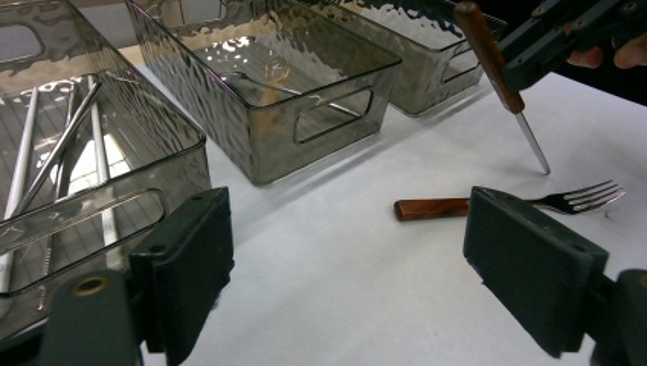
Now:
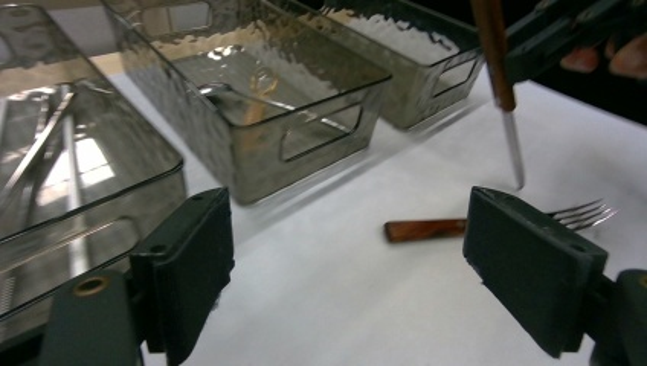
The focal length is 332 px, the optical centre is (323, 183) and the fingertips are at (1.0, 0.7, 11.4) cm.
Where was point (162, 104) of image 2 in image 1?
[181, 92]
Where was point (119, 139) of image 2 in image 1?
[141, 123]
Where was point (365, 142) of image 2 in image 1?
[376, 127]
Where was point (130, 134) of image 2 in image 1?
[152, 119]
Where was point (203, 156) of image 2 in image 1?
[221, 140]
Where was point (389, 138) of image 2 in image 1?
[400, 123]
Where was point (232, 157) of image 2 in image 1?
[249, 138]
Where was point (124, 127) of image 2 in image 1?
[146, 112]
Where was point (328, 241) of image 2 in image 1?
[341, 219]
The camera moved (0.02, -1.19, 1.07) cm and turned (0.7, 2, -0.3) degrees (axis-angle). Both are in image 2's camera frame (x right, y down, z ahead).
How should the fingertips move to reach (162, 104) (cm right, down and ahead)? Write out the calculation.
Same point in image 1: (181, 92)
Lens distortion: small
Corrected for the turn = (181, 92) rotated by (-0.7, -2, 0.3) degrees = (168, 94)
Disparity in y = 94 - 104 = -10 px
Pixels from centre = 94 - 183 = -89 px
Depth = (focal length * move down - pixels from centre * move ahead) / disparity = (332 * (-1.19) - (-89) * 1.07) / (-10) = (-395.08 - (-95.23)) / (-10) = -299.85 / (-10) = 30.0 cm
Right of the camera = (x - centre x) * depth / focal length = (162 - 323) * 30.0 / 332 = -14.5 cm
Down from the camera = (y - centre y) * depth / focal length = (104 - 183) * 30.0 / 332 = -7.1 cm
Offset = (right, down, depth) - fingertips = (-14.5, -7.1, 30.0) - (1.0, 0.7, 11.4) = (-15.5, -7.8, 18.6) cm
Between the fingers? no
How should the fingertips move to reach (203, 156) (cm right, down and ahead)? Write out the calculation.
Same point in image 1: (221, 140)
Lens distortion: small
Corrected for the turn = (221, 140) rotated by (-0.7, -2, 0.3) degrees = (209, 143)
Disparity in y = 143 - 156 = -13 px
Pixels from centre = 143 - 183 = -40 px
Depth = (focal length * move down - pixels from centre * move ahead) / disparity = (332 * (-1.19) - (-40) * 1.07) / (-13) = (-395.08 - (-42.8)) / (-13) = -352.28 / (-13) = 27.1 cm
Right of the camera = (x - centre x) * depth / focal length = (203 - 323) * 27.1 / 332 = -9.8 cm
Down from the camera = (y - centre y) * depth / focal length = (156 - 183) * 27.1 / 332 = -2.2 cm
Offset = (right, down, depth) - fingertips = (-9.8, -2.2, 27.1) - (1.0, 0.7, 11.4) = (-10.8, -2.9, 15.7) cm
Between the fingers? no
